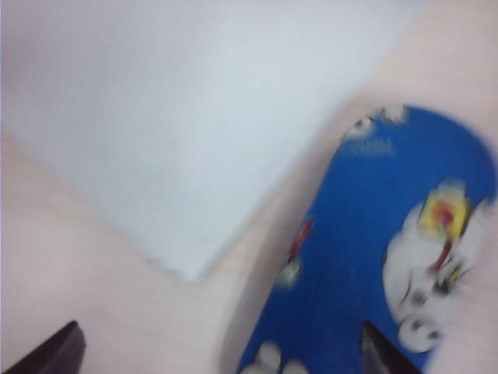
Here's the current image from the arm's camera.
### Does the ray from the fingers go within 0.04 meters of the case at x=373, y=257? Answer yes or no.
No

### How far should I advance the hand so its fingertips are level with the case at x=373, y=257?
0.038 meters

